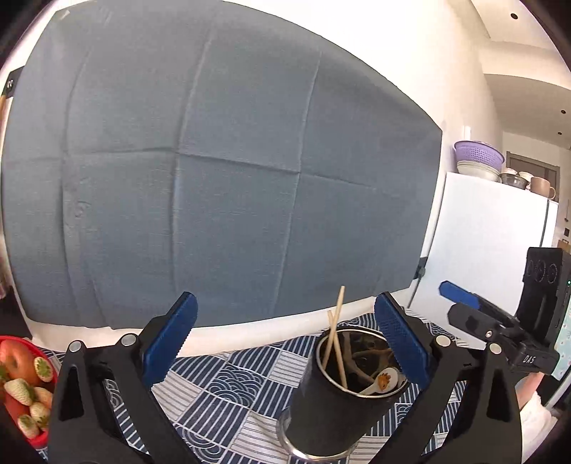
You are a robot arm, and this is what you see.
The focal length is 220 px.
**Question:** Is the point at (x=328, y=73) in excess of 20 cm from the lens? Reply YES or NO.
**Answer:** YES.

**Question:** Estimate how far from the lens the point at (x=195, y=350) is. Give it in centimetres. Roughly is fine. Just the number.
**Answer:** 32

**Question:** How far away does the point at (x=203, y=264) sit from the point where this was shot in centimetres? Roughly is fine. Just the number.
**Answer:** 34

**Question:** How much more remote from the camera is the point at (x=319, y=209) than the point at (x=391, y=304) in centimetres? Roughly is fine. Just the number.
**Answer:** 33

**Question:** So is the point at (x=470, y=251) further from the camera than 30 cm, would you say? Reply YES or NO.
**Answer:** YES.

